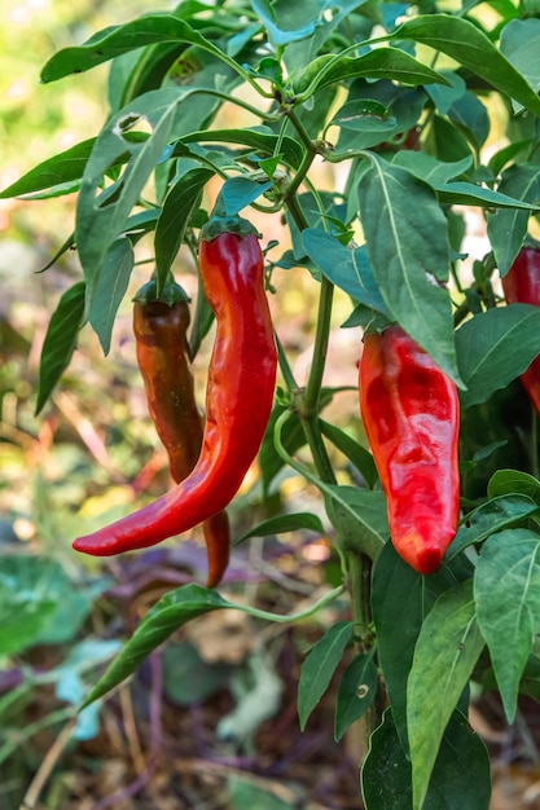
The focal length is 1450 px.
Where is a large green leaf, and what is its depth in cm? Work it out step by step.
Position in the image: (411, 256)
Endpoints: (380, 158), (457, 383)
Size in the image = √((457 - 380)² + (383 - 158)²) = 238 px
Real size ≈ 8.1 cm
Depth = focal length × real size / size in the image = 1450 × 8.1 / 238 = 49.3 cm
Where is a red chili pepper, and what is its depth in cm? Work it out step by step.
Position in the image: (222, 397)
Endpoints: (172, 535), (253, 229)
Size in the image = √((253 - 172)² + (535 - 229)²) = 317 px
Real size ≈ 12.7 cm
Depth = focal length × real size / size in the image = 1450 × 12.7 / 317 = 58.1 cm
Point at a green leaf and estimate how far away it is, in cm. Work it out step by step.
Position in the image: (137, 158)
Endpoints: (78, 249), (207, 60)
Size in the image = √((207 - 78)² + (249 - 60)²) = 229 px
Real size ≈ 7.6 cm
Depth = focal length × real size / size in the image = 1450 × 7.6 / 229 = 48.1 cm
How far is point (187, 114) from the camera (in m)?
0.707
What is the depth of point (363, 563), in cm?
65.8
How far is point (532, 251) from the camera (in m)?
0.640
